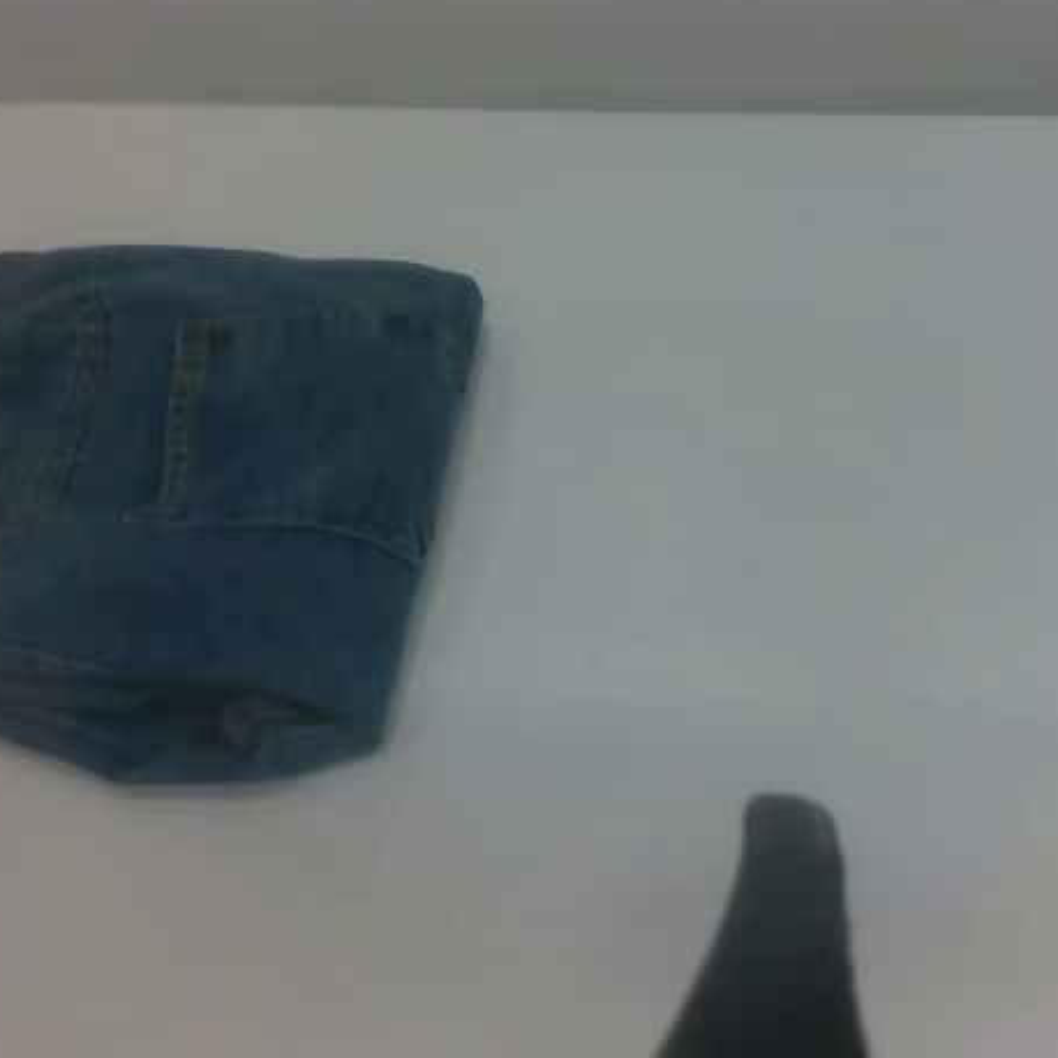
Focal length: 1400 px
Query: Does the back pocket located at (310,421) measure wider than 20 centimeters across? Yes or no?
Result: no
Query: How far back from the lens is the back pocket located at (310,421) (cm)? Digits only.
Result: 53.4
